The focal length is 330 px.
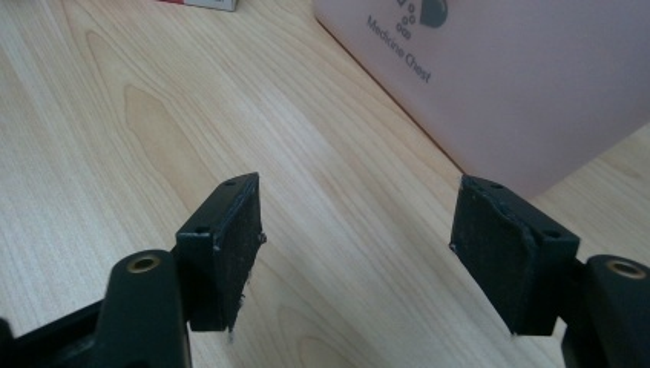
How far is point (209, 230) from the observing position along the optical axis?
0.069 m

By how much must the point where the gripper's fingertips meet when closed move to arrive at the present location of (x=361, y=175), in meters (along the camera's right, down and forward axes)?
(0.011, -0.011, 0.073)

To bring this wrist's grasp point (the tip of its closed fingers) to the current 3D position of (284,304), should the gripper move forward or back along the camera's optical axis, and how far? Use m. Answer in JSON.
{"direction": "forward", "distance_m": 0.034}

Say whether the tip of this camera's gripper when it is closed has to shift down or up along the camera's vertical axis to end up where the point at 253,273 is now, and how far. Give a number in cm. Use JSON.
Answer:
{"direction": "down", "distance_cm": 3.4}

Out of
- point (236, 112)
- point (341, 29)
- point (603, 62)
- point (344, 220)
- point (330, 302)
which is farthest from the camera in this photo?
point (341, 29)

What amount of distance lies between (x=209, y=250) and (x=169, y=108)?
154mm

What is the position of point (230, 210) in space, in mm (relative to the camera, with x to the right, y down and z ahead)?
(-22, 6, 78)

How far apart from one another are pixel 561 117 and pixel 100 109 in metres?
0.230

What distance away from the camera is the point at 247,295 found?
0.146 meters

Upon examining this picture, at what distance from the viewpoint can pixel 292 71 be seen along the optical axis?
22.2 centimetres

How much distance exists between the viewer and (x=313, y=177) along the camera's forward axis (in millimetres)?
182

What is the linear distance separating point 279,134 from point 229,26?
0.339 ft

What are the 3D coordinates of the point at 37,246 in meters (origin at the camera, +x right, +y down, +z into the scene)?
(-0.127, 0.028, 0.146)

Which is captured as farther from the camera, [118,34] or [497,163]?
[118,34]

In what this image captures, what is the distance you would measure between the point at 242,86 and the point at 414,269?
0.485 feet

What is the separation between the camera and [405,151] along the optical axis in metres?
0.199

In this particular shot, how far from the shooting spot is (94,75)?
0.199 meters

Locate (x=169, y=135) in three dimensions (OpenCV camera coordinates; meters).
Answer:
(-0.086, -0.027, 0.184)

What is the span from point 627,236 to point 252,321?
209mm

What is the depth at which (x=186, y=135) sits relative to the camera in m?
0.186

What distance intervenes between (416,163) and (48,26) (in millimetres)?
250

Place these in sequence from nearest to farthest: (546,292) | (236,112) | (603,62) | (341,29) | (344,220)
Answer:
(546,292), (603,62), (344,220), (236,112), (341,29)

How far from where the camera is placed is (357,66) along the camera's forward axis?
0.232 metres

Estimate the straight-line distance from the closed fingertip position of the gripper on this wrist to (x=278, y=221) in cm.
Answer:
6.3

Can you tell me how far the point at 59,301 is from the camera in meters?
0.136

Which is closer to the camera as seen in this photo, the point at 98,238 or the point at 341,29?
the point at 98,238

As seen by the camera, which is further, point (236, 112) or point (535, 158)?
point (236, 112)
